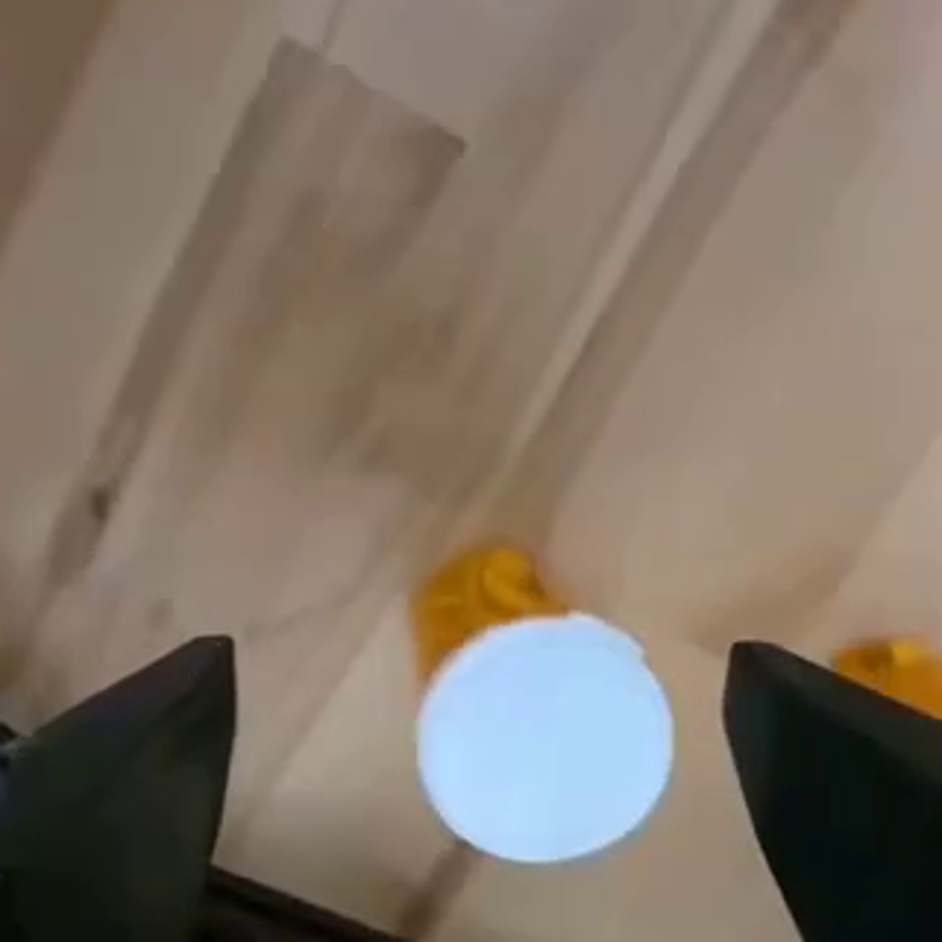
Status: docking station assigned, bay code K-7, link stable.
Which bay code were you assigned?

My assigned bay code is K-7.

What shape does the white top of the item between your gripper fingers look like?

It looks round, like a circle.

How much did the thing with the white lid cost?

I can't tell its price from what my camera shows.

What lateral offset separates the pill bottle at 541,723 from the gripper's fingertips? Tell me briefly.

Roughly 14 millimeters right.

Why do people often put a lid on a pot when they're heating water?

A lid keeps heat and steam in, so the water boils sooner.

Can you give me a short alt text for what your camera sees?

Two dark gripper fingers on either side of an orange container with a white lid, above a wood-grain surface, with another orange item at the right edge.

